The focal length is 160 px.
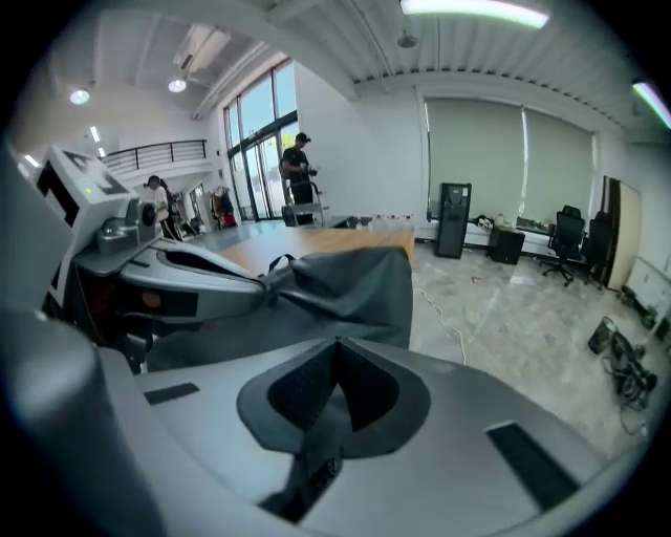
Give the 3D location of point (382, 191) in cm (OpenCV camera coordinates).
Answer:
(82.1, -132.2, 272.4)

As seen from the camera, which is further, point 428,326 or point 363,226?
point 363,226

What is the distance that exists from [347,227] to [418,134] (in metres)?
2.101

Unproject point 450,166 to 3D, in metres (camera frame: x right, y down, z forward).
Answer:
(1.923, -1.653, 2.118)

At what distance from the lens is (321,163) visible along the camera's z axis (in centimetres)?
300.7

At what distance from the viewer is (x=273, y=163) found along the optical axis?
3.936 metres

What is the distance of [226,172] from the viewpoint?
4604 mm

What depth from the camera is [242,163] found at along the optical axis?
14.231 ft

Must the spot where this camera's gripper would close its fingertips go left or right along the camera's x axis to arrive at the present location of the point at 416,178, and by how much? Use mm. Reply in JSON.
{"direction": "right", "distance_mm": 1360}

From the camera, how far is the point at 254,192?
4684 mm

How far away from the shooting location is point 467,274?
1708 mm

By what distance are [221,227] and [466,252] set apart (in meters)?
7.369

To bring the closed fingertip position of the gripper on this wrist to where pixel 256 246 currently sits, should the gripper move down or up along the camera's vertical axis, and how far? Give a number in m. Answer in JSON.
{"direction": "up", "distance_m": 0.147}

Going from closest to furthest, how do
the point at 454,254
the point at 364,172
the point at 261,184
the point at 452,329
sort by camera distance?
1. the point at 452,329
2. the point at 454,254
3. the point at 364,172
4. the point at 261,184

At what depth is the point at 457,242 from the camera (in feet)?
6.507

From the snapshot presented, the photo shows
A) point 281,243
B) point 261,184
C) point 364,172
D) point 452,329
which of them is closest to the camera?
point 281,243

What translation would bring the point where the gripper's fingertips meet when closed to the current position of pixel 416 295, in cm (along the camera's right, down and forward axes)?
(83.4, 28.5, 143.3)

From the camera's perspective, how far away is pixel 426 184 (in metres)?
2.328

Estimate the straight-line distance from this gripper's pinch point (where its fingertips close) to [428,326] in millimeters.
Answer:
1391

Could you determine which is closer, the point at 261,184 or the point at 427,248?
the point at 427,248

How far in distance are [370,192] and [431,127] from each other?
1.621 m

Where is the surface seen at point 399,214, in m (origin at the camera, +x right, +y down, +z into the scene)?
(1.145, -0.892, 2.736)

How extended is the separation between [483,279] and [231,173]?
7.470 metres

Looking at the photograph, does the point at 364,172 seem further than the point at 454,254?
Yes

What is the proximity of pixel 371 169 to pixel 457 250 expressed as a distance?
202.0 centimetres

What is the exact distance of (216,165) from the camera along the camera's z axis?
4555 millimetres

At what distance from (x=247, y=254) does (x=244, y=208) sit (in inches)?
223.78
